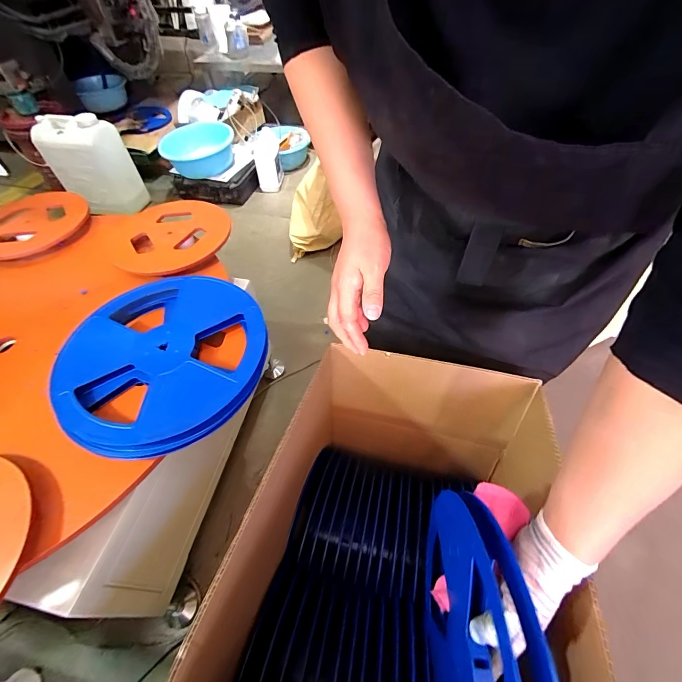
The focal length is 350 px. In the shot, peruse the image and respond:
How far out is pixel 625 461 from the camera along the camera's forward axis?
27.4 centimetres

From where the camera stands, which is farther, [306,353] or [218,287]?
[306,353]

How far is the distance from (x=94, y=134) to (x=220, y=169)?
0.498 metres

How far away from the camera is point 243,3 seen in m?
1.943

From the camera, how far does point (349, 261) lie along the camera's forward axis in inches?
14.48

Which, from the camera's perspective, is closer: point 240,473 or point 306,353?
point 240,473

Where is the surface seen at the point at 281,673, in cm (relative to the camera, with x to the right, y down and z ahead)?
(-7.4, 41.8, 44.1)

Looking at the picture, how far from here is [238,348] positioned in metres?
0.619

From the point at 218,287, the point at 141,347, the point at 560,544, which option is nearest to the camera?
the point at 560,544

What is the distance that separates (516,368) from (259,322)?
17.60 inches

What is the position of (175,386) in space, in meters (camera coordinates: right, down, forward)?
(-0.249, 0.068, 0.527)

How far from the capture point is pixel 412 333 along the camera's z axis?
65.6 centimetres

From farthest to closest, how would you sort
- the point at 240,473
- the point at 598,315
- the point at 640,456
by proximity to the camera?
the point at 240,473 → the point at 598,315 → the point at 640,456

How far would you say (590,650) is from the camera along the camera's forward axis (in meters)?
0.322

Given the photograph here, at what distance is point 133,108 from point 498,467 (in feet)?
7.948

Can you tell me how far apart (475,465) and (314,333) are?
746mm

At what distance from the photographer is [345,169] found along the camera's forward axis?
1.189 ft

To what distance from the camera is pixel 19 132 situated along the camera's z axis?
157.5 centimetres

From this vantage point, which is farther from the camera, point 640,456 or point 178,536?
point 178,536

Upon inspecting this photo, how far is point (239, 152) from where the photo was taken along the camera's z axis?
1727 millimetres

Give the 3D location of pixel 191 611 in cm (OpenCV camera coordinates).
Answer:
(-33.6, 60.9, 78.9)

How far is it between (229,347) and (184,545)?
46.7 centimetres

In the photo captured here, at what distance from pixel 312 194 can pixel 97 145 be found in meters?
0.976
